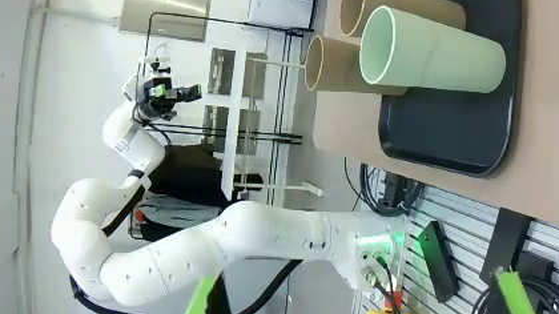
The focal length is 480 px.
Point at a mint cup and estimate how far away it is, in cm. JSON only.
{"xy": [407, 49], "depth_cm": 47.9}
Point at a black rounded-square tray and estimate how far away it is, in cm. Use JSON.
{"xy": [434, 128], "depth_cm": 68.4}
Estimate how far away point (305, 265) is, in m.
4.065
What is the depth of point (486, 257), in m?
0.738
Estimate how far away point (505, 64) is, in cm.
53.8
